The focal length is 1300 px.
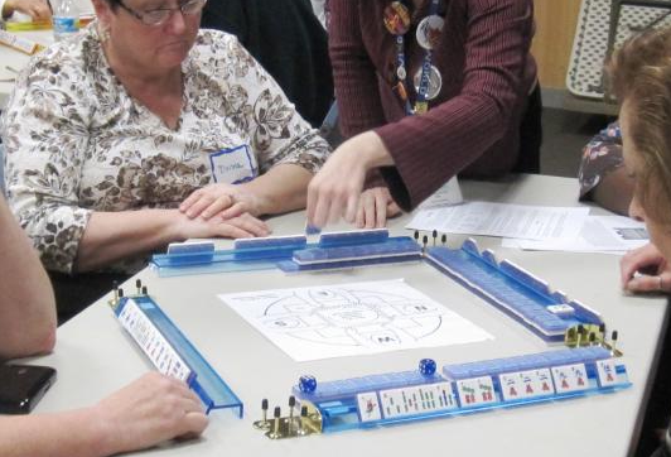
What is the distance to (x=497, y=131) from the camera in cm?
235

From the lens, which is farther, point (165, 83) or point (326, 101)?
point (326, 101)

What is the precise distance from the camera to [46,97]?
2206 millimetres

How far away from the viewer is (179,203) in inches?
91.3

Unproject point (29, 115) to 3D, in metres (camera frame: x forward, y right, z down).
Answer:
(2.20, -0.51, -0.19)

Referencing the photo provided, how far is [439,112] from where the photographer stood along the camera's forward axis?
2249 mm

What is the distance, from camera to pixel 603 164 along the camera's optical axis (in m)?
2.40

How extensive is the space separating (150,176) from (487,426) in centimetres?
108

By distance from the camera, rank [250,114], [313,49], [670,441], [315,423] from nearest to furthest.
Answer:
[670,441] → [315,423] → [250,114] → [313,49]

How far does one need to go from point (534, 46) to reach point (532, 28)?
4.63m

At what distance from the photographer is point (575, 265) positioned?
2.02 meters

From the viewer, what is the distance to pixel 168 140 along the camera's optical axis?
231 cm

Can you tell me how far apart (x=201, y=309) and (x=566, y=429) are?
1.85 feet

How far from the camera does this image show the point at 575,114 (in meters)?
6.98

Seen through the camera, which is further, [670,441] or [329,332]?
[329,332]

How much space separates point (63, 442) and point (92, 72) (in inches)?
45.8

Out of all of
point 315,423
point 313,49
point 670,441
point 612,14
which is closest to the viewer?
point 670,441

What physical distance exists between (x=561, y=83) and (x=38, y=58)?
16.6 feet

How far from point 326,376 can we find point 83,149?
3.00 ft

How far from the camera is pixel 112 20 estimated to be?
7.37 feet

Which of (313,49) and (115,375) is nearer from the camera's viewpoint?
(115,375)

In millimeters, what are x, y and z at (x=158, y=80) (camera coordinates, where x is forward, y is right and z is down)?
(2330, -316, -264)

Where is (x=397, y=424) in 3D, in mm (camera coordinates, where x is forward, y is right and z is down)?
(1375, 67, 209)
